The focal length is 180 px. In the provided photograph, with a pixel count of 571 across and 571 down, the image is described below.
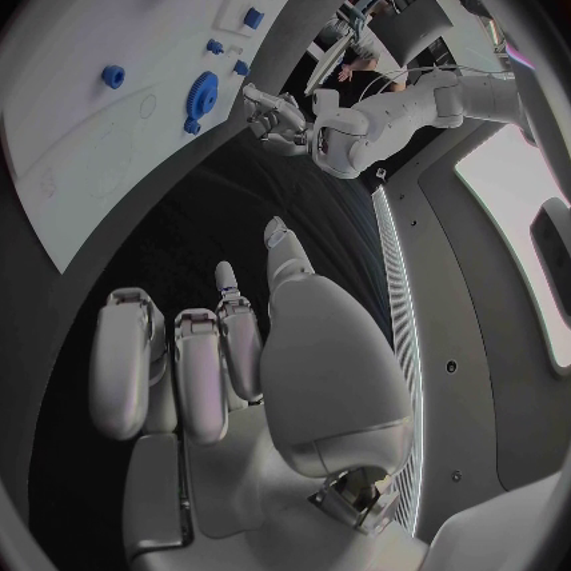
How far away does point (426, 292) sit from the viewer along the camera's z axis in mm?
1196

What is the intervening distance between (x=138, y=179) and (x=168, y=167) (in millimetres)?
93

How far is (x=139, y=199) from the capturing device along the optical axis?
21.4cm

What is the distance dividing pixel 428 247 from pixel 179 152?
186.2cm

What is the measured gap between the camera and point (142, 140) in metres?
0.14

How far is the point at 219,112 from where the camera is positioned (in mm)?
283

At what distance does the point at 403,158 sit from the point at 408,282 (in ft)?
6.42

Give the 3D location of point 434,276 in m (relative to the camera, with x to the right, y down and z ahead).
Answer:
(1.219, -0.074, 1.192)

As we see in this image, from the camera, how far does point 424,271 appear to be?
1.29 meters

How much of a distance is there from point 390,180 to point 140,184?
10.311 feet

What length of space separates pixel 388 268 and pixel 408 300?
0.42m

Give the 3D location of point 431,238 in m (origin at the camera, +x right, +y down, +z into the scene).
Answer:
(1.374, -0.373, 1.364)

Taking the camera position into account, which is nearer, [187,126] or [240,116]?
[187,126]

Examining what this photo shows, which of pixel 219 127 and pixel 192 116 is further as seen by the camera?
pixel 219 127

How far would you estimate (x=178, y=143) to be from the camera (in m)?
0.22

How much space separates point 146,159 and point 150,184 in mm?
68

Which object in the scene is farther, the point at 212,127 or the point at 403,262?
the point at 403,262

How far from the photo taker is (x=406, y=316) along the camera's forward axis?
1250mm

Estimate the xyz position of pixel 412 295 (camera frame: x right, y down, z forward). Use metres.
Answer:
(1.064, 0.052, 1.291)

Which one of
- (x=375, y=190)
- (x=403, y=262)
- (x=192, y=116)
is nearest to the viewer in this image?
(x=192, y=116)

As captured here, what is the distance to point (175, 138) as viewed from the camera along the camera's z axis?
0.672 ft

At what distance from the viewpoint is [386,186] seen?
96.50 inches

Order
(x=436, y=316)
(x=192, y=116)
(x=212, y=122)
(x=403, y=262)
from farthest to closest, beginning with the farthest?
(x=403, y=262) > (x=436, y=316) > (x=212, y=122) > (x=192, y=116)
